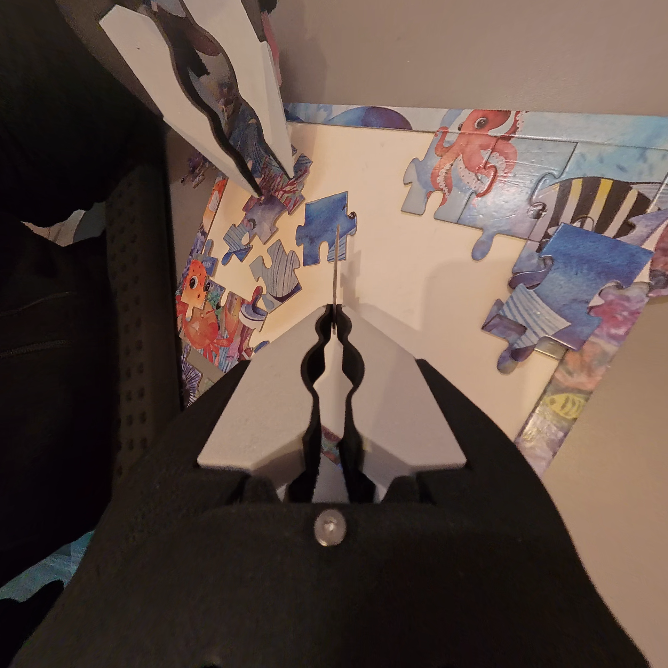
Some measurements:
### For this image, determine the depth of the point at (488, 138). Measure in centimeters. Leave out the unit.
14.8

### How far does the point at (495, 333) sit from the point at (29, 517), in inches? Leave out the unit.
14.1

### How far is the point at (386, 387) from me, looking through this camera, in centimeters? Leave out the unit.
8.5

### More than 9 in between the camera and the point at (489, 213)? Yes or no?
No

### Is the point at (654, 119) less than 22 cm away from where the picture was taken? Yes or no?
Yes

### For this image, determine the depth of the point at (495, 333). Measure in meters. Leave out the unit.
0.138

